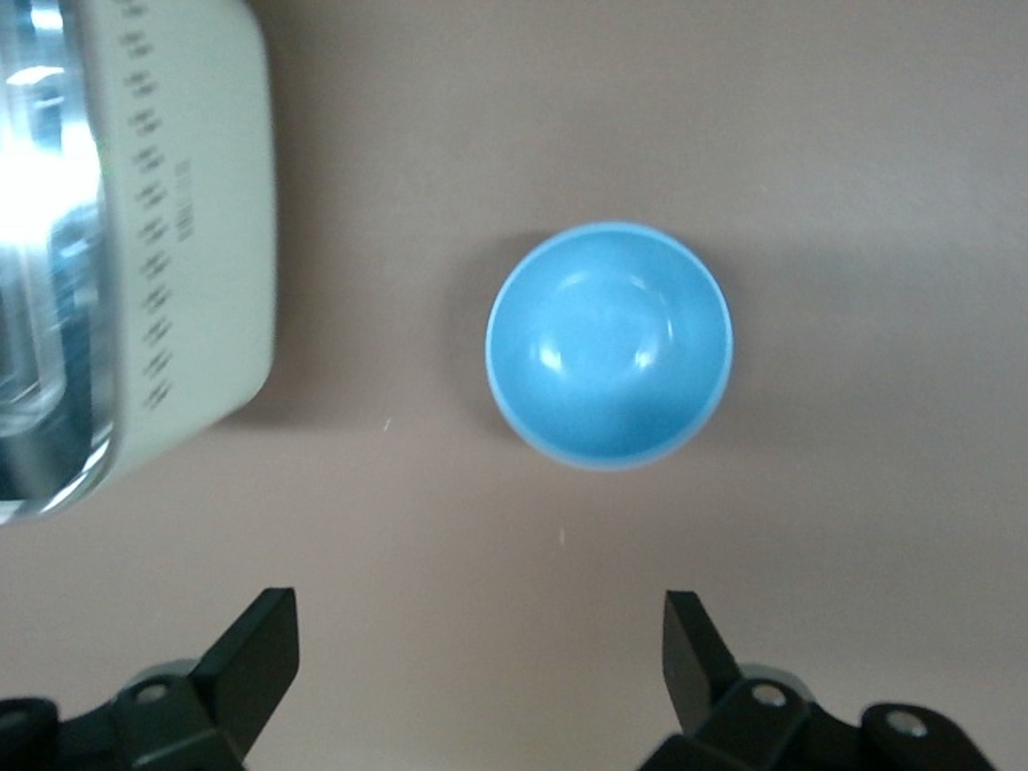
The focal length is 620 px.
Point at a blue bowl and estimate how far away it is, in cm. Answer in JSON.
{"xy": [607, 336], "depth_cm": 37.0}
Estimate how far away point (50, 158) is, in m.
0.20
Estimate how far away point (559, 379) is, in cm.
37.5
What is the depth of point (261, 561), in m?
0.43
